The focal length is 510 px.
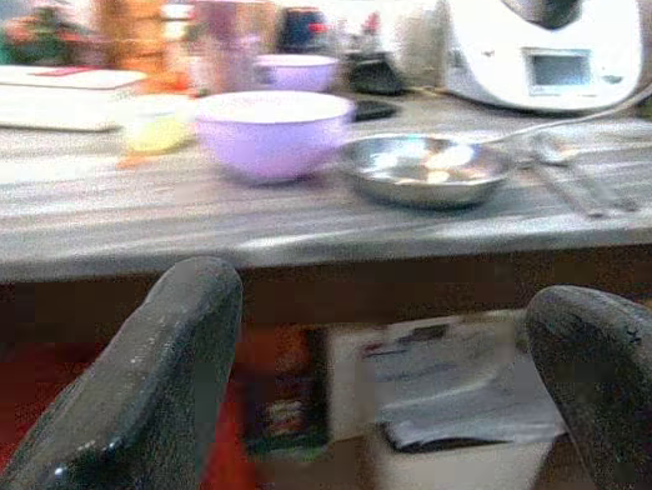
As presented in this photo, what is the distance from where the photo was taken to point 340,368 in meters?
0.97

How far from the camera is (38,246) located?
35.2 cm

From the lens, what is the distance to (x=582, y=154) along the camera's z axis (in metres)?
0.57

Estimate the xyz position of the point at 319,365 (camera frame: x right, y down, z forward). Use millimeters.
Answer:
(-13, 247, 1034)

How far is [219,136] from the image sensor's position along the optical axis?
0.43m

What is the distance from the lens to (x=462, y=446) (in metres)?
0.82

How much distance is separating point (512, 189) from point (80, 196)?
37.5 cm

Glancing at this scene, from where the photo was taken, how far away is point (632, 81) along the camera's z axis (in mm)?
754

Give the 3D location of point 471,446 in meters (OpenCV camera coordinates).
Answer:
(0.244, 0.339, 0.825)

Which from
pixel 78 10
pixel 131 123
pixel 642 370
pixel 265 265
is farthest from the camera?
pixel 78 10

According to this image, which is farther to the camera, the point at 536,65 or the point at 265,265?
the point at 536,65

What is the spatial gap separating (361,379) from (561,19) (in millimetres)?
686

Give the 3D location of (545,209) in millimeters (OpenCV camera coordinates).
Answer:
(184, -30, 414)

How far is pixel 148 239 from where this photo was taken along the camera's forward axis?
1.187 ft

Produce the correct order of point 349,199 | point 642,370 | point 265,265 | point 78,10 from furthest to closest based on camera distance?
point 78,10
point 349,199
point 265,265
point 642,370

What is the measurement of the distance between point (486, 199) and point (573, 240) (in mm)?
79

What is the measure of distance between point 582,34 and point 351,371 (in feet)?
2.31

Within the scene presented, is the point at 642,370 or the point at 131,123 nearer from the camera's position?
the point at 642,370

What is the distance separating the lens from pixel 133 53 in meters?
0.84

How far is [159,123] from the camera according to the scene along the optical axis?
1.747ft

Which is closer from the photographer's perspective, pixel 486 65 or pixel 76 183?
pixel 76 183

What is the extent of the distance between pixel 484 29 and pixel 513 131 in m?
0.20

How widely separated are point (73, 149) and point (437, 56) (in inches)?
26.49
